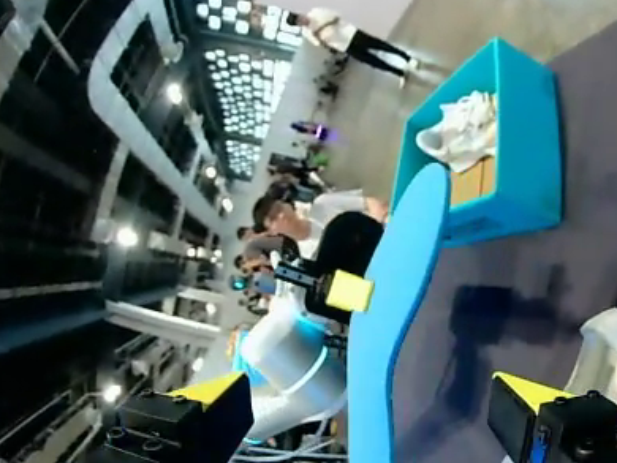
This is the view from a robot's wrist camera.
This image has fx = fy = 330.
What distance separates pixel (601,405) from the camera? around 49 millimetres
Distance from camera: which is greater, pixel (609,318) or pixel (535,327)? pixel (535,327)
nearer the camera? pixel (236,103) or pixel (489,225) pixel (489,225)
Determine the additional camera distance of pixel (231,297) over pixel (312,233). around 5215 millimetres
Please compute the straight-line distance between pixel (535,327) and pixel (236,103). around 8035 millimetres
